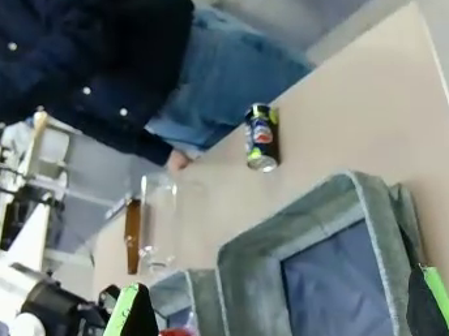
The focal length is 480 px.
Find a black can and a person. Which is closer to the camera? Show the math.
Black can: at (261, 137), depth ≈ 80.9 cm
Person: at (82, 26), depth ≈ 72.3 cm
Comparison: 72.3 < 80.9
Closer to the camera: person
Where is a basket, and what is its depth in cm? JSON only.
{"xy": [368, 197], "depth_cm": 51.0}
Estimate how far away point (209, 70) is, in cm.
99.2
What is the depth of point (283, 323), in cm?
68.4
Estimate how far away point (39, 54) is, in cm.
71.3
